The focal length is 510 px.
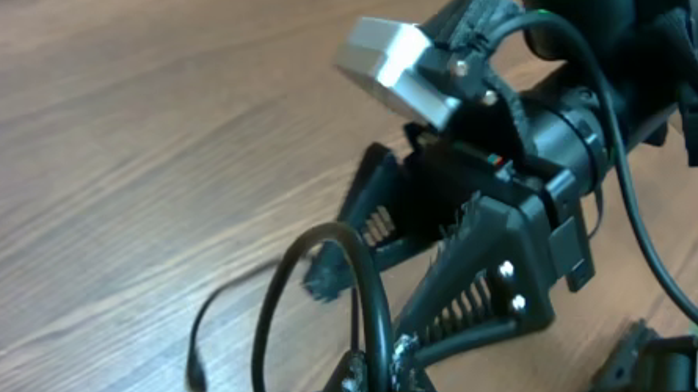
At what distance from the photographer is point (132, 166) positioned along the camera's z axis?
1.763 feet

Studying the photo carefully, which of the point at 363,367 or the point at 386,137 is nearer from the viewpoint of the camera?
the point at 363,367

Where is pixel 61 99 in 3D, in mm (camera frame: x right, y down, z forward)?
(-299, -101, 556)

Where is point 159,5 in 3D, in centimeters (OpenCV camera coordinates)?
(-23.8, -24.0, 66.1)

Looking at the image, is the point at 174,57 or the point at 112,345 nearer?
the point at 112,345

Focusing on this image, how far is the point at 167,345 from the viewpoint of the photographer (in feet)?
1.500

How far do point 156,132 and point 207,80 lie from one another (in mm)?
97

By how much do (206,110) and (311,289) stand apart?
40.5 centimetres

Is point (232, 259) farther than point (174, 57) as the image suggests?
No

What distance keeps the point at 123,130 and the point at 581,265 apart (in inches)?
19.38

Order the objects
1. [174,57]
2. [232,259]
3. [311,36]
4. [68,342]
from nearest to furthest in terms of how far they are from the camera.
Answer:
1. [68,342]
2. [232,259]
3. [174,57]
4. [311,36]

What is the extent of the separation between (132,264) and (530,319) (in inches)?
15.52

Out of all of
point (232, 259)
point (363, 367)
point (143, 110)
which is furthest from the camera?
point (143, 110)

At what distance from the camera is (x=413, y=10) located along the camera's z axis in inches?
31.64

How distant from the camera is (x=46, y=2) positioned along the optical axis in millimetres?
618

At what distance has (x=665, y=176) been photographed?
764 millimetres

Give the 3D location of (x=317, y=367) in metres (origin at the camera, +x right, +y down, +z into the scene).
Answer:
(-0.029, 0.161, 0.480)

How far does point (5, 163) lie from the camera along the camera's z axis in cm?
50.5

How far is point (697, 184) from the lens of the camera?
77.6cm

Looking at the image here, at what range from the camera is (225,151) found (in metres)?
0.576

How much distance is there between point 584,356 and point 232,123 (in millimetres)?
483

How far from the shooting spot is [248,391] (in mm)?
454

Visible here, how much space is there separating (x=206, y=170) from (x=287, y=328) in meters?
0.192
